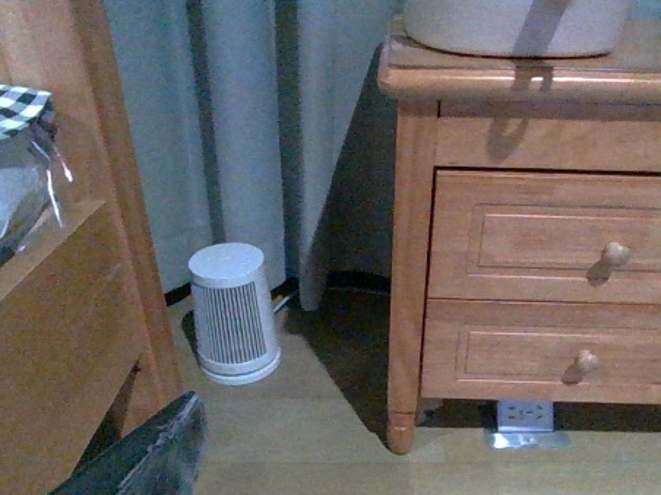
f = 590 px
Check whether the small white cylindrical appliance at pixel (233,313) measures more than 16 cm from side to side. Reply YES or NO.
NO
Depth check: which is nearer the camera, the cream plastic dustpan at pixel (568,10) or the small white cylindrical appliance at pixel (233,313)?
The cream plastic dustpan
